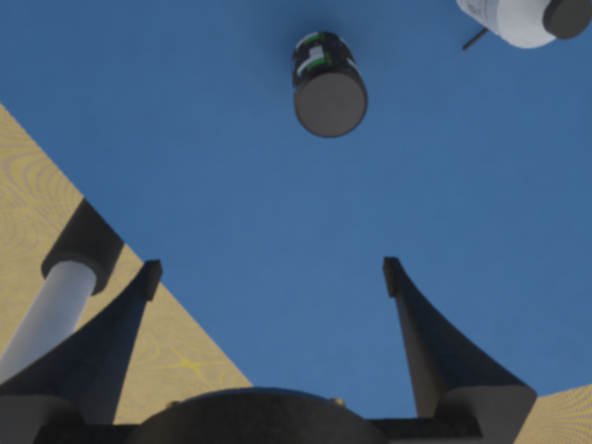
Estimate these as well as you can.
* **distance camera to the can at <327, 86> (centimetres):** 37.9
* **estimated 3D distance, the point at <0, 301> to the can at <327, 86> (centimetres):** 190.6
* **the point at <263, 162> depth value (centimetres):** 56.0
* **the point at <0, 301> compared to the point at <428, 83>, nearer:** point at <428, 83>
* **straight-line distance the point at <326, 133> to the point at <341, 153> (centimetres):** 15.3
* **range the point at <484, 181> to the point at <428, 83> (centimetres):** 16.6
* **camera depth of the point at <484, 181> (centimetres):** 58.6
